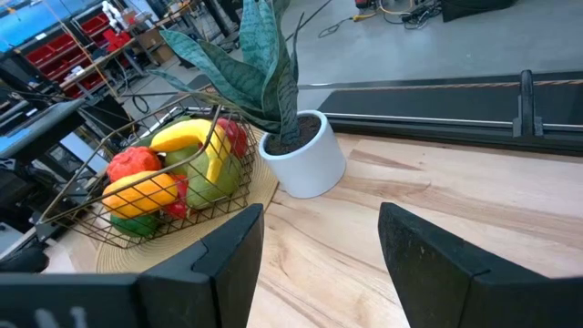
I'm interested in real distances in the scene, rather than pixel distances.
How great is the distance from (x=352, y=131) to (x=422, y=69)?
7.020 feet

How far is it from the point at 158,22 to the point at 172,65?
72.5 cm

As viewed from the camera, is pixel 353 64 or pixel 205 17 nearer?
pixel 353 64

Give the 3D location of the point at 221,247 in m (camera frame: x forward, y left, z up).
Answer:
(0.074, 0.018, -0.020)

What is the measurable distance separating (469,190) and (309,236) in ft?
0.587

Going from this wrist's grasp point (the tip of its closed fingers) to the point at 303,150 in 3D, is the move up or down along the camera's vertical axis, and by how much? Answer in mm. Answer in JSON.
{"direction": "up", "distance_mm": 38}

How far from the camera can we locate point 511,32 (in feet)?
6.967

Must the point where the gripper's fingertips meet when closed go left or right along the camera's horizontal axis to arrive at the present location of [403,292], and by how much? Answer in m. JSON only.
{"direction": "right", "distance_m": 0.021}

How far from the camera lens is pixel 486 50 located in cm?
208.2

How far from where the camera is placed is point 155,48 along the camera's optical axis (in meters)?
5.001

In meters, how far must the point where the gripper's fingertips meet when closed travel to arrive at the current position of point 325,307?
0.206

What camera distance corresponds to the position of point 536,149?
11.76 inches

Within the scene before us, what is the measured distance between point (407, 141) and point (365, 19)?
12.205 ft

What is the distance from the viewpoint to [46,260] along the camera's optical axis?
0.382 metres

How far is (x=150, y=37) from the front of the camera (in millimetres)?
4902

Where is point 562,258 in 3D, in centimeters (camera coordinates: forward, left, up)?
(22.9, -20.8, -7.1)

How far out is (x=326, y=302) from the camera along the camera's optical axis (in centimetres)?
28.4

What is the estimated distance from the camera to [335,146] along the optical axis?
1.254 feet

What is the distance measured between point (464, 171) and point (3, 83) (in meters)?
1.801

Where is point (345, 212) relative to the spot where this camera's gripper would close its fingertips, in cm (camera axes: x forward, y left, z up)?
(24.3, -4.9, -3.5)

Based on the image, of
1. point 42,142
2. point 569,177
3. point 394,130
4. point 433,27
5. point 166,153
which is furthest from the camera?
point 433,27

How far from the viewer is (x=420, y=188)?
0.332 metres

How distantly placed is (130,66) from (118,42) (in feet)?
1.395

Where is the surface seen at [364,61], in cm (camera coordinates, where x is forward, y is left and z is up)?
(279.2, -65.3, 100.0)

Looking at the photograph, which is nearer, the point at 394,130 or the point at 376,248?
the point at 376,248

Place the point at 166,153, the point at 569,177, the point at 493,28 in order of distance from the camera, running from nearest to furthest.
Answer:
the point at 569,177
the point at 166,153
the point at 493,28
